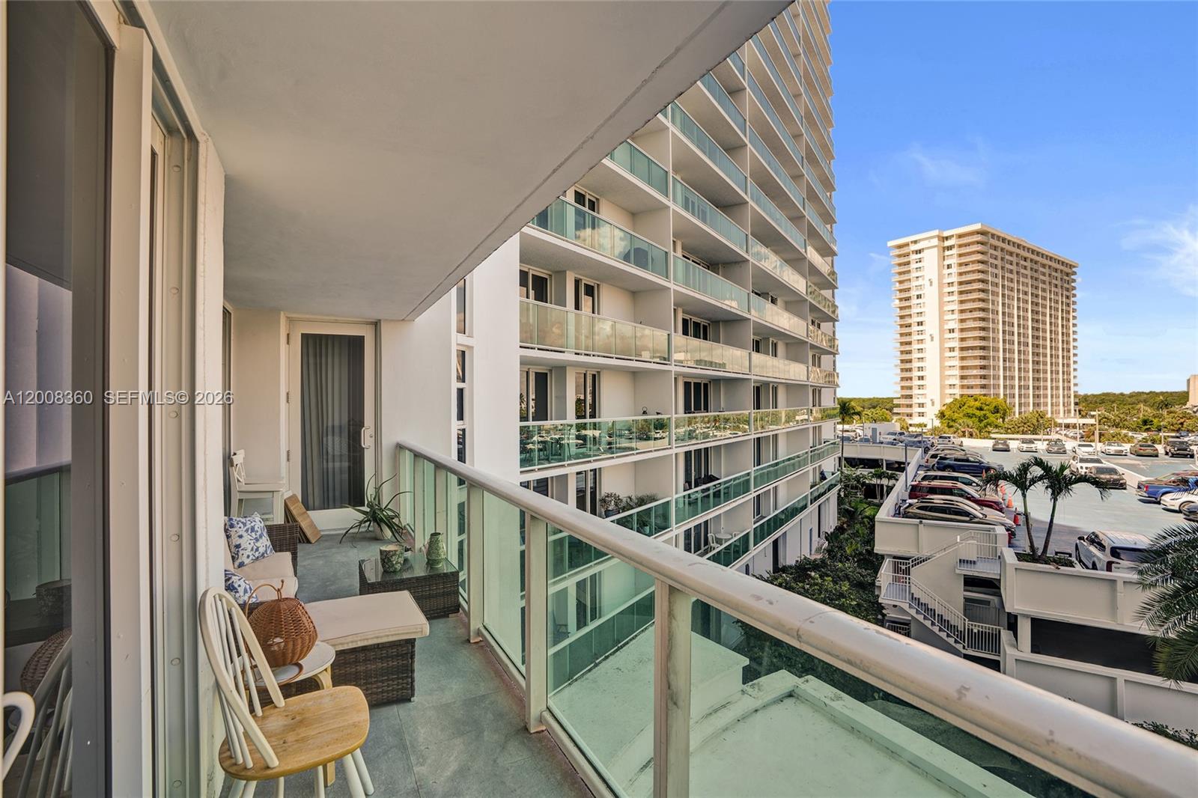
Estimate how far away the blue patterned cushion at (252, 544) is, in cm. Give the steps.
Edges: (230, 516), (247, 565)
Physical span ≈ 38.0 cm
Span in the image = sqrt((247 - 230)^2 + (565 - 516)^2) = 52 px
Focal length ≈ 530 px
Distance from the camera = focal length * physical span / span in the image = 530 * 38.0 / 52 = 387.3 cm
